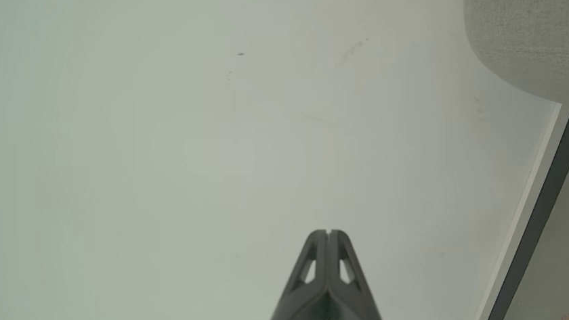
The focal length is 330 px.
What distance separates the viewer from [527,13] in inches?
9.72

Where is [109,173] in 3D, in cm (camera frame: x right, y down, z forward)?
(-29.8, 2.6, 61.0)

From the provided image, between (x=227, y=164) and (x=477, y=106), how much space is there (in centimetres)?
43.2

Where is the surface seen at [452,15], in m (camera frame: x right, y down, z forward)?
(0.248, -0.216, 0.497)

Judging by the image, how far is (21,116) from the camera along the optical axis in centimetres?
58.9

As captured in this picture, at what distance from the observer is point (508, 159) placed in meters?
0.549

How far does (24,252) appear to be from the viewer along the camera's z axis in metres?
0.664

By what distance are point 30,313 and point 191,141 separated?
0.537 metres

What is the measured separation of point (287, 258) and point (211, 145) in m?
0.253

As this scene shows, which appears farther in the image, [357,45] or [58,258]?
[58,258]

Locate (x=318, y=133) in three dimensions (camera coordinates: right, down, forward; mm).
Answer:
(57, -44, 564)

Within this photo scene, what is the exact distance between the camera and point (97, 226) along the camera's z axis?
643 mm

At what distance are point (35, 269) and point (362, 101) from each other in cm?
70.0

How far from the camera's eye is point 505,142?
54.1 centimetres

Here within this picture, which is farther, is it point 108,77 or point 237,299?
point 237,299

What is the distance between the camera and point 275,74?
54.4 centimetres

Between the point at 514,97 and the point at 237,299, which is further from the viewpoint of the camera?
the point at 237,299

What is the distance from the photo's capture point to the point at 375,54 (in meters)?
0.523

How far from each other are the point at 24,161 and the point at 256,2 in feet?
1.531

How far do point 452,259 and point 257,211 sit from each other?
40.4 centimetres

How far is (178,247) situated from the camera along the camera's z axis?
0.648 meters
